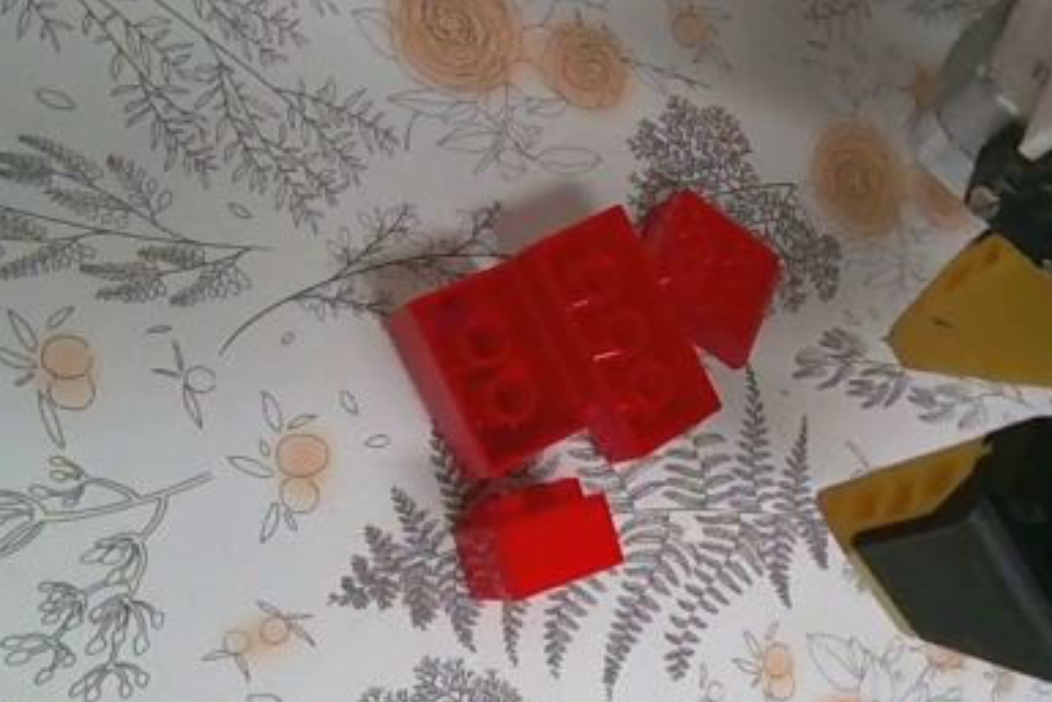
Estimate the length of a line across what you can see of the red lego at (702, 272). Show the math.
Actual size ~ 4.5 cm
Edge pixels: (645, 229), (763, 318)
Size in the image = sqrt((763 - 645)**2 + (318 - 229)**2) = 148 px
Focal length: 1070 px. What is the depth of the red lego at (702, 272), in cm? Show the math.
Depth = focal length * actual size / size in the image = 1070 * 4.5 / 148 = 32.5 cm
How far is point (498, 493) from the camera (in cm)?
29.1
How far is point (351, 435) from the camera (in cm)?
27.3
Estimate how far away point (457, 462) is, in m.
0.282
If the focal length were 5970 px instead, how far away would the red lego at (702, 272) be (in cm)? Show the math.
Depth = focal length * actual size / size in the image = 5970 * 4.5 / 148 = 181.5 cm
